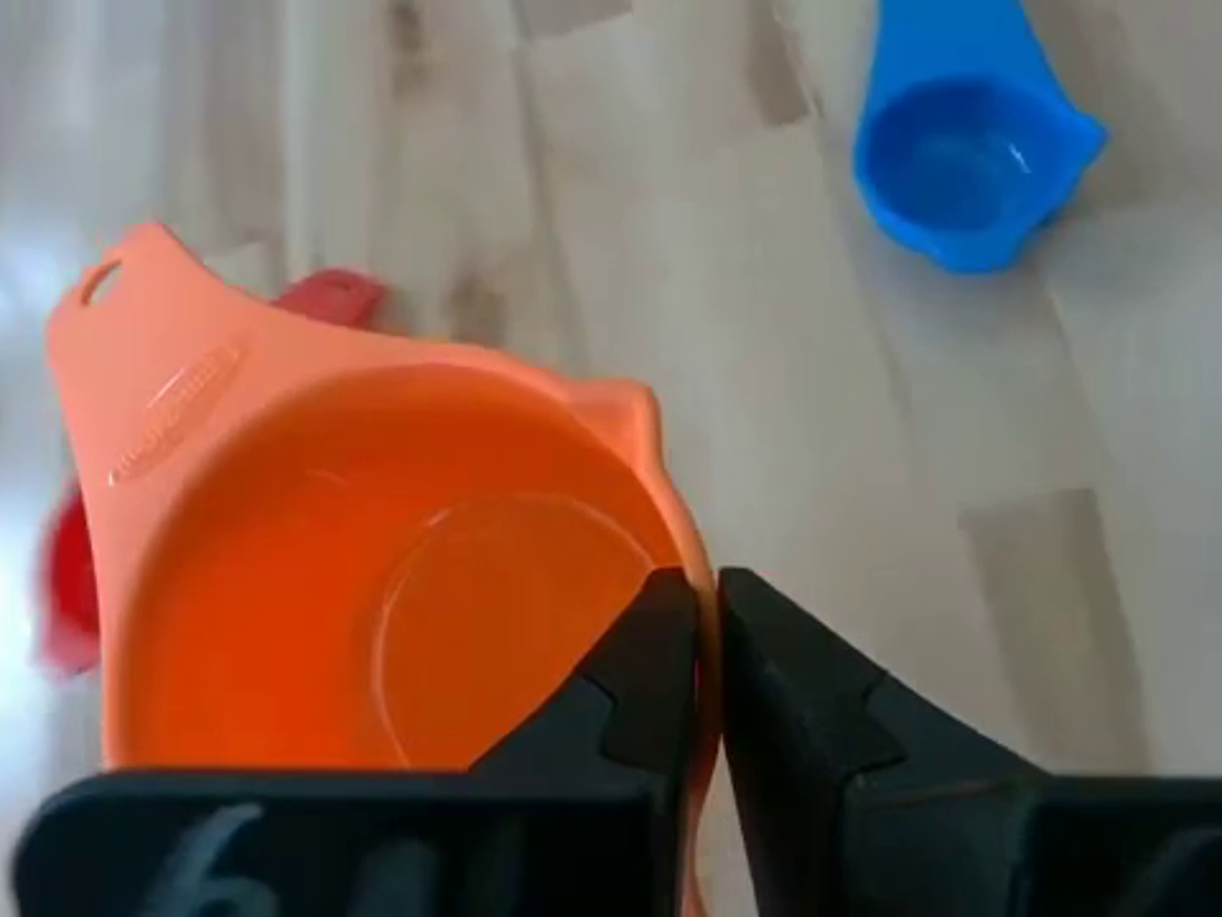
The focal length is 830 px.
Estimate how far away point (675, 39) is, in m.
0.27
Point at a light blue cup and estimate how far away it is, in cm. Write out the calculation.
Position in the image: (978, 149)
Opposite edges: (863, 113), (1096, 156)
Size in pixels = √((1096 - 863)² + (156 - 113)²) = 237 px
True size ≈ 5.8 cm
Distance from the camera = focal length × true size / size in pixels = 830 × 5.8 / 237 = 20.3 cm
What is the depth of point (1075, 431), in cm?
20.2
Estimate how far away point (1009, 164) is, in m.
0.21
